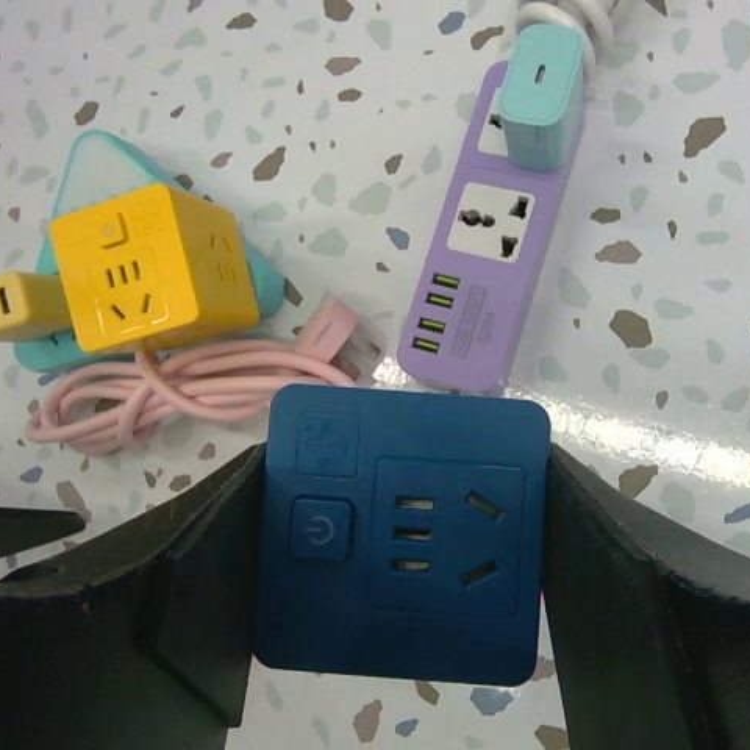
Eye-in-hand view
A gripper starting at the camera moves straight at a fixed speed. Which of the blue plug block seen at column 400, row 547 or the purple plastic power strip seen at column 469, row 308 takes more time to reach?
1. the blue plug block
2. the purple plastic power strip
2

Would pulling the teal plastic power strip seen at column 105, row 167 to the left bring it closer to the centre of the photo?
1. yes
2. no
2

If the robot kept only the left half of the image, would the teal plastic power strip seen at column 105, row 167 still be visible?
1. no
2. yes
2

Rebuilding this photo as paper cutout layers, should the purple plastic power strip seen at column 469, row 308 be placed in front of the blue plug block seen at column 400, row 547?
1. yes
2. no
2

